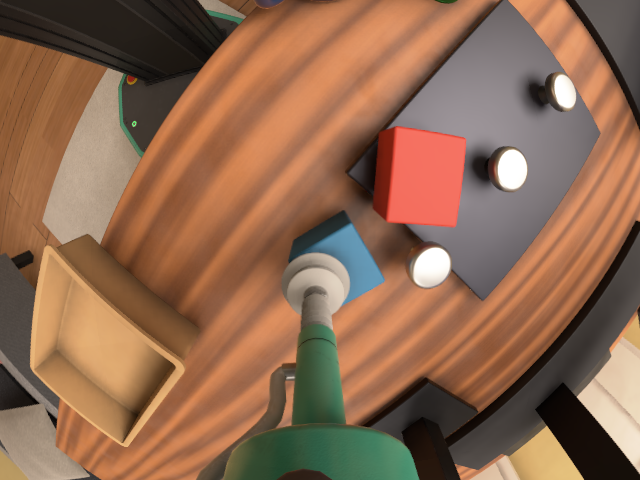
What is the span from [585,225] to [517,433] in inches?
13.30

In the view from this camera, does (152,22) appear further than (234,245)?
Yes

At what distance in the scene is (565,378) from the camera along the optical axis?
0.29m

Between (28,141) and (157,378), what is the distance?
173.7 centimetres

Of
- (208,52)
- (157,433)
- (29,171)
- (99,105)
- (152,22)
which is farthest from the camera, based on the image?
(29,171)

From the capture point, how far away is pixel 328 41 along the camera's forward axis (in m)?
0.20

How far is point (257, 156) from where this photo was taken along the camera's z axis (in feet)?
0.73

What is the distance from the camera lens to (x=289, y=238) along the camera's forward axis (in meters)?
0.24

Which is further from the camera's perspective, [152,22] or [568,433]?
[152,22]

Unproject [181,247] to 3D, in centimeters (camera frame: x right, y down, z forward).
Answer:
(-12.4, 0.7, 24.1)

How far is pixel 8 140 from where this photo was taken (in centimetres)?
94.7

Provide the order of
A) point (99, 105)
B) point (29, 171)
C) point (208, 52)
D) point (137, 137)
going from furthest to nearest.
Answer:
point (29, 171), point (99, 105), point (137, 137), point (208, 52)

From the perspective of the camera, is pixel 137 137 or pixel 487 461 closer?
pixel 487 461

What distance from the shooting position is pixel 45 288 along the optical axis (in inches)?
7.63

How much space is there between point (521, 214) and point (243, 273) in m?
0.26

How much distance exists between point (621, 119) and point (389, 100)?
1.096 feet

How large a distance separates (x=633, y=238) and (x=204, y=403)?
2.015 feet

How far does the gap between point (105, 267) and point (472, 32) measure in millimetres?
390

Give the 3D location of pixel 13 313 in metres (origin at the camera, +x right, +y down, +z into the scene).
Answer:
(-1.492, 0.358, 0.816)

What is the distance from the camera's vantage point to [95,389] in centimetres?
28.2

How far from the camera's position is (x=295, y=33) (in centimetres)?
19.3

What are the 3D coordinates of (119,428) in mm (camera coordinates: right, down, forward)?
(-267, 251, 265)

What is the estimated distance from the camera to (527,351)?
288mm
